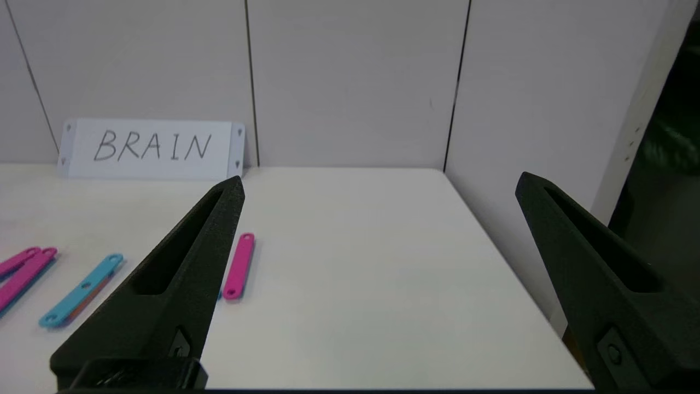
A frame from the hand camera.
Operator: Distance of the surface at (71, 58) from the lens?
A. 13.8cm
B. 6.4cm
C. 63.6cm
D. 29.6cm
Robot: C.
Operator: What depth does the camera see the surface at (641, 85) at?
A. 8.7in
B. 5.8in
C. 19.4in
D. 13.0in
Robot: D.
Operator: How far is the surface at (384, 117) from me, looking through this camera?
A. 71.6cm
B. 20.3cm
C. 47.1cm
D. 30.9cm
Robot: A.
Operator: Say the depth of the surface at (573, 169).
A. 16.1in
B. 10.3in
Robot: A.
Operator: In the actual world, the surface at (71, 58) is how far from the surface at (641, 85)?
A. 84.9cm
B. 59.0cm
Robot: A.
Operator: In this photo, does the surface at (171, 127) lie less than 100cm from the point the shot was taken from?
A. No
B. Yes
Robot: B.
